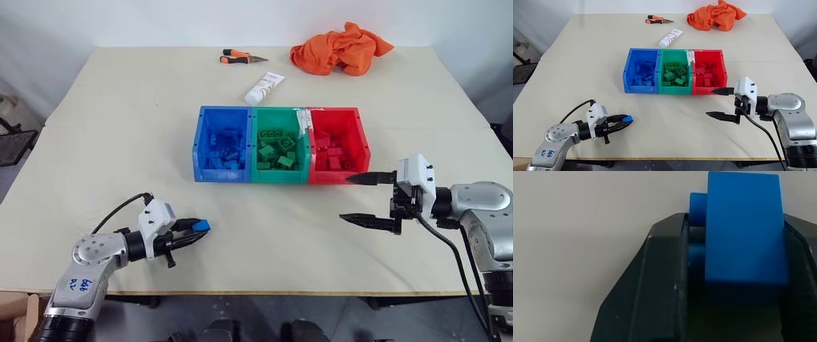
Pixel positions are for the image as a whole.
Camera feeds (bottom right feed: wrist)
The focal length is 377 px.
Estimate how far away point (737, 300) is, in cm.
8.3
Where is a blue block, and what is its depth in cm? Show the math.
Location: (745, 228)
Opposite edges: (746, 173), (746, 304)
Size in pixels = 304 - 173 = 131 px
Physical size ≈ 3.1 cm
Distance = focal length × physical size / size in pixels = 377 × 3.1 / 131 = 8.9 cm
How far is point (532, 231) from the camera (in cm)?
10.8
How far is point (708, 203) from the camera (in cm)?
8.6
